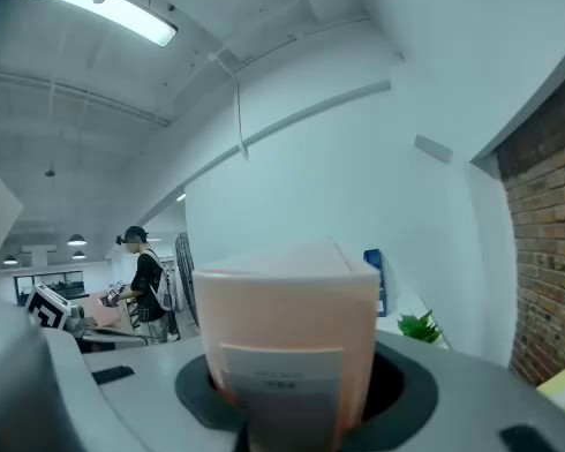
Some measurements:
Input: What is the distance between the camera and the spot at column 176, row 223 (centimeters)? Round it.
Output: 259 cm
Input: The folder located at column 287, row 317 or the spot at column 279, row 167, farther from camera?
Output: the spot at column 279, row 167
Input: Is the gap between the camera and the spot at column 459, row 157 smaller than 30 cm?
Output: no
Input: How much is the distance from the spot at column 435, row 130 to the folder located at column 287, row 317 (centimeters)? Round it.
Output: 128 cm
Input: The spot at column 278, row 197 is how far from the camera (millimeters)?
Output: 1299 mm
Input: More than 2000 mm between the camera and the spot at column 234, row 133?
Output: no
